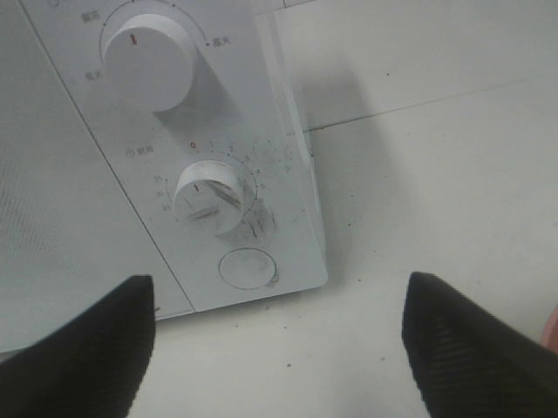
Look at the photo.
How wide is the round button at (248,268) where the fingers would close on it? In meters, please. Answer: 0.035 meters
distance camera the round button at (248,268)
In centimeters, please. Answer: 27.2 centimeters
